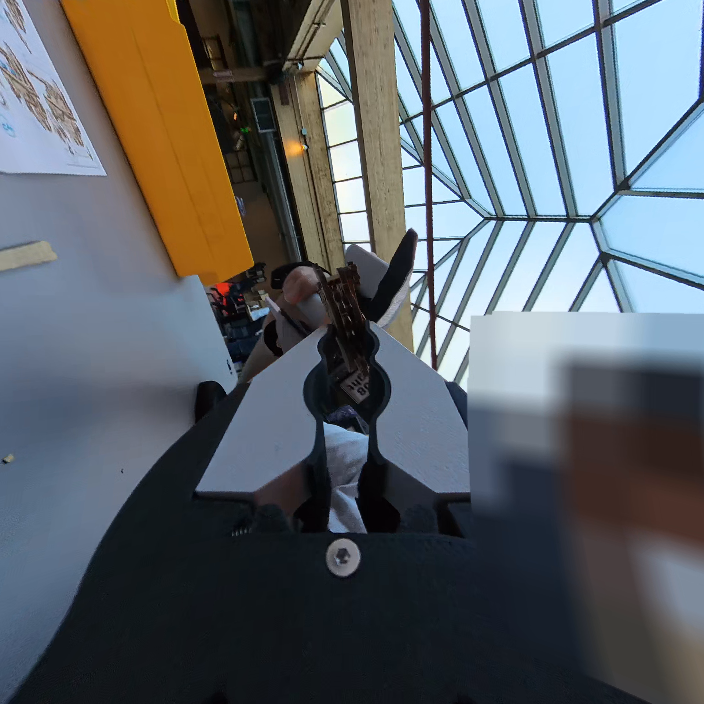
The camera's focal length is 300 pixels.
In three-dimensional space, how far apart are the spot at (379,96) and the grey table @ (95,343)? Use feet.
16.3
In three-dimensional space, how far apart are the spot at (660,237) and the yellow bin @ (160,125)? Use feet.
17.6
In three-dimensional space, how far apart are the dark wooden gear assembly @ (343,301) and the spot at (589,204)? Use feet.
20.7
